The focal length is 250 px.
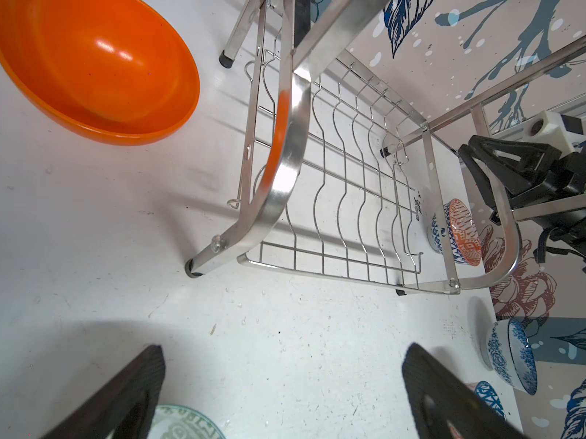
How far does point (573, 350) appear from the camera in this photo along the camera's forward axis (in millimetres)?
546

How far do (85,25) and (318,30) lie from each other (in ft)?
0.581

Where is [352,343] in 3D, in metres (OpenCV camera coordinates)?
(0.070, 0.138, 0.302)

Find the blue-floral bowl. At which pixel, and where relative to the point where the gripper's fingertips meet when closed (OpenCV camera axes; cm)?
(510,355), offset (37.4, 16.8, 34.8)

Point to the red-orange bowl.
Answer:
(458, 231)

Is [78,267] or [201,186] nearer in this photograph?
[78,267]

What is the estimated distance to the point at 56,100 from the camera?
151 millimetres

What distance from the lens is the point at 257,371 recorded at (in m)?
0.223

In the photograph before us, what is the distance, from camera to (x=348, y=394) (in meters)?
0.279

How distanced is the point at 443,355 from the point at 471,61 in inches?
20.92

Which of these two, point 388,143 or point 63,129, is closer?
point 63,129

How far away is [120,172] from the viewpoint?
192 mm

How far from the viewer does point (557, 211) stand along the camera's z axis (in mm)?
275

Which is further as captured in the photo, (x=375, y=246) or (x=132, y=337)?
(x=375, y=246)

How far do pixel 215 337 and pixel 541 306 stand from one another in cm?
74.8

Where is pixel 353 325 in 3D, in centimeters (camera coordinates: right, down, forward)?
(7.3, 12.1, 31.0)

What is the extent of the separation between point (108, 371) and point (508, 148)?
44.8 cm

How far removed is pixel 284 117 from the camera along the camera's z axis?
0.116 metres

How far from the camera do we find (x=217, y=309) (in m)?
0.214
